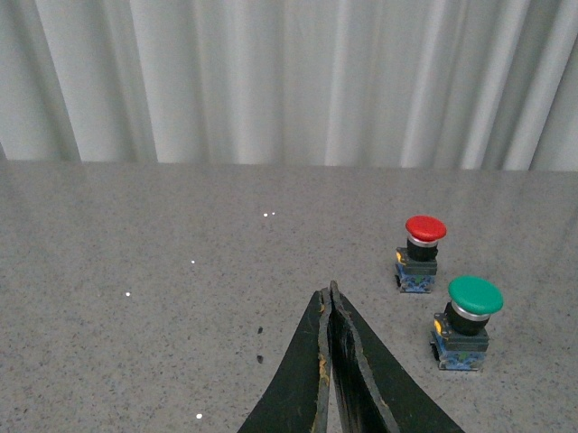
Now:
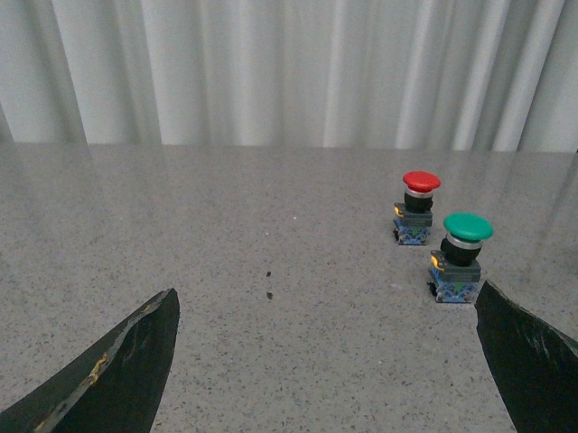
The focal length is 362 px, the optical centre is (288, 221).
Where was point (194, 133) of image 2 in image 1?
[191, 151]
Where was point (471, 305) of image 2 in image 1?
[478, 373]
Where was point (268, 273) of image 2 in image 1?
[260, 329]
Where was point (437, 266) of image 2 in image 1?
[440, 334]
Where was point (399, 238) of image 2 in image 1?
[401, 285]
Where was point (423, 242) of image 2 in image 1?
[426, 289]
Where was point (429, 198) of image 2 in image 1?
[433, 247]
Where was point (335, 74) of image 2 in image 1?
[337, 91]
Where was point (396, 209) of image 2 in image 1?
[399, 255]
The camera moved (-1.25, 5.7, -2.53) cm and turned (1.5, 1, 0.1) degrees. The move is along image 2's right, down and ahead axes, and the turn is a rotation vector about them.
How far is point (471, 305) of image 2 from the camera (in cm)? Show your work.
Match in image 1: (478, 373)
Lens distortion: small
Without the rotation = (478, 373) rotated by (-1.5, -1, -0.1) degrees = (472, 383)
Parallax in y = 383 - 305 = 78 px
Pixels from centre = 383 - 221 = 162 px
Depth = (focal length * move down - pixels from centre * move ahead) / parallax = (362 * 5.7 - 162 * (-2.53)) / 78 = (2063.4 - (-409.86)) / 78 = 2473.26 / 78 = 31.7 cm
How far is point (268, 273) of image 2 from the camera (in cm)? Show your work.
Match in image 1: (260, 329)
Lens distortion: small
Without the rotation = (260, 329) rotated by (-1.5, -1, -0.1) degrees = (254, 340)
Parallax in y = 340 - 273 = 67 px
Pixels from centre = 340 - 221 = 119 px
Depth = (focal length * move down - pixels from centre * move ahead) / parallax = (362 * 5.7 - 119 * (-2.53)) / 67 = (2063.4 - (-301.07)) / 67 = 2364.47 / 67 = 35.3 cm
